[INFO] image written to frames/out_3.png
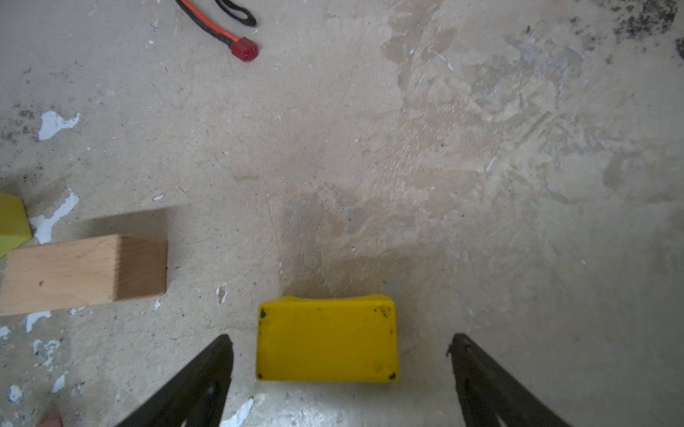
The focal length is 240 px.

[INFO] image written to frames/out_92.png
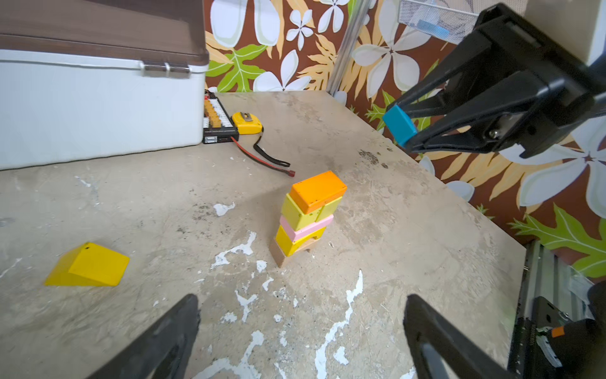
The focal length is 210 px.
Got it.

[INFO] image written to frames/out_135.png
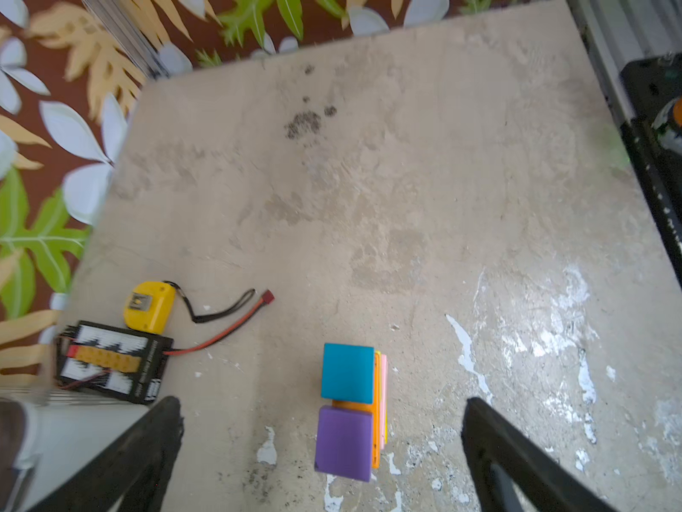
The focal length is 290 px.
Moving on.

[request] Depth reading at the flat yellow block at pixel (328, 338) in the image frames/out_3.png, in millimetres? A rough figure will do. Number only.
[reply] 98
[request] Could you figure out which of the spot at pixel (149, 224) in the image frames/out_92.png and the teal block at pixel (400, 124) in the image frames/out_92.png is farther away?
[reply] spot at pixel (149, 224) in the image frames/out_92.png
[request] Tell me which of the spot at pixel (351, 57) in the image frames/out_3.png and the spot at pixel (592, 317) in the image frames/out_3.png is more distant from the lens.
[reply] spot at pixel (351, 57) in the image frames/out_3.png
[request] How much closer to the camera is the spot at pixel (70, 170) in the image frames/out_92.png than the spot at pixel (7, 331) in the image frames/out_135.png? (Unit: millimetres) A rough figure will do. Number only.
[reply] 66
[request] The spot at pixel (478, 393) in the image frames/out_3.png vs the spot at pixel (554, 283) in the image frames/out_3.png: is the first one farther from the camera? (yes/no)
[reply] No
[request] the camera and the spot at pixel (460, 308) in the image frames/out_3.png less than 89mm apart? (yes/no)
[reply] No
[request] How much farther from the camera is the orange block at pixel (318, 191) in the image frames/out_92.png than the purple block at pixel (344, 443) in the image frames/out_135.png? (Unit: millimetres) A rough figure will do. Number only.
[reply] 61
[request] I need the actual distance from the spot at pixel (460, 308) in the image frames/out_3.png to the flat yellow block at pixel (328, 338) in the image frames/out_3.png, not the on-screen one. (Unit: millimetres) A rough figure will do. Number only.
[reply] 71
